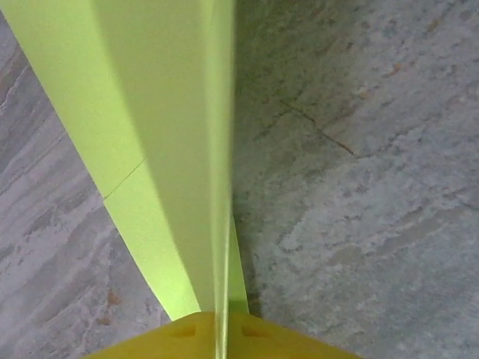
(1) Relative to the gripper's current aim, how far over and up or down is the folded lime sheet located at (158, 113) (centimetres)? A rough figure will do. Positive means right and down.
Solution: (-2, -4)
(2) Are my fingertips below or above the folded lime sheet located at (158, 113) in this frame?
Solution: below
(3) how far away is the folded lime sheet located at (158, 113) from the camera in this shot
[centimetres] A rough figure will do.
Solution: 10
